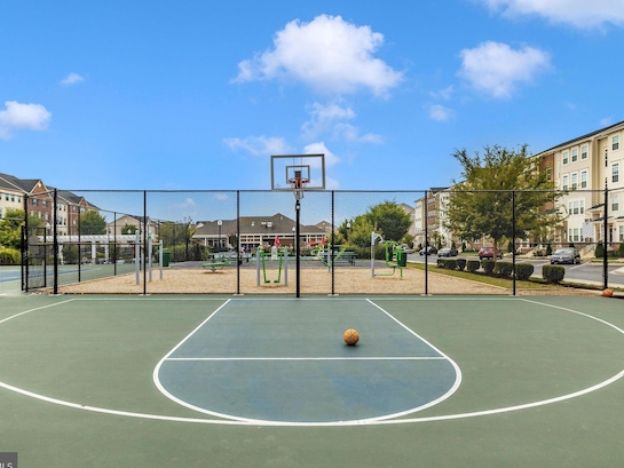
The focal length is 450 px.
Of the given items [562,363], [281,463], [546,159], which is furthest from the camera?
[546,159]

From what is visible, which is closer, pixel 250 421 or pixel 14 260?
pixel 250 421

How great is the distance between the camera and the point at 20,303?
39.0 ft

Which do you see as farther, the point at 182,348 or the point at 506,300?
the point at 506,300

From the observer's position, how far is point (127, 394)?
4.85m

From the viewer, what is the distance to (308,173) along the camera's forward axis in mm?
15289

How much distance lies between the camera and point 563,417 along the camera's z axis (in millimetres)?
4333

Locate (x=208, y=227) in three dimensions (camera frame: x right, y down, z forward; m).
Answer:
(-11.97, -0.79, 52.25)

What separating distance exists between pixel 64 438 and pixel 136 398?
0.98 meters

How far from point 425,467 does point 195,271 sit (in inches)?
943

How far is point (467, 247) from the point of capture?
6651 cm

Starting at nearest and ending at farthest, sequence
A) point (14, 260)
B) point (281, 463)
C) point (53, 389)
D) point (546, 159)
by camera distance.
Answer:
point (281, 463)
point (53, 389)
point (14, 260)
point (546, 159)

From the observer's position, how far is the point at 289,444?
365 centimetres

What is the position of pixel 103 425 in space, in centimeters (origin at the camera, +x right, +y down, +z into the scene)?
(-188, 173, 405)

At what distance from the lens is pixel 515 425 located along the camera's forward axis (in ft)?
13.5

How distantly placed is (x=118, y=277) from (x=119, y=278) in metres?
0.75

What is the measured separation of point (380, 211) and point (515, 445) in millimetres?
68567

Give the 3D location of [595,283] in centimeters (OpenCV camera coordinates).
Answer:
(1147, 199, 1844)

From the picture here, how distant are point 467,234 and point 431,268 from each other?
4831 millimetres

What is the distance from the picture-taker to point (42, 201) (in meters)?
68.6

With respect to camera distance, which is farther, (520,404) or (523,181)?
(523,181)

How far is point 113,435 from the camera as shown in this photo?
3.83 meters

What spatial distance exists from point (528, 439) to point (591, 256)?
4100 cm
